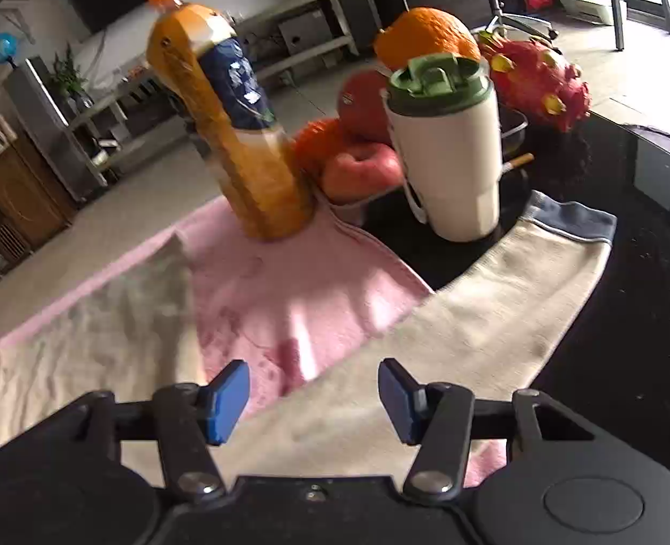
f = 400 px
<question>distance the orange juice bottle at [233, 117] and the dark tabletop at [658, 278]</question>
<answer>0.404 metres</answer>
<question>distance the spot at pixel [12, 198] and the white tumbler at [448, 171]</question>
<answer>2.466 metres</answer>
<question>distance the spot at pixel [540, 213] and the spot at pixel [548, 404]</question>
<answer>0.308 metres</answer>
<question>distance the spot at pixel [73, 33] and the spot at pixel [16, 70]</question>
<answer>0.399 metres</answer>
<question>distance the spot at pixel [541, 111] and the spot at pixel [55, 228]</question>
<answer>2.477 metres</answer>
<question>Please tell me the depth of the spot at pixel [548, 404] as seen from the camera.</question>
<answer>0.079 metres</answer>
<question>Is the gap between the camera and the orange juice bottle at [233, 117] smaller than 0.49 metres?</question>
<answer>yes</answer>
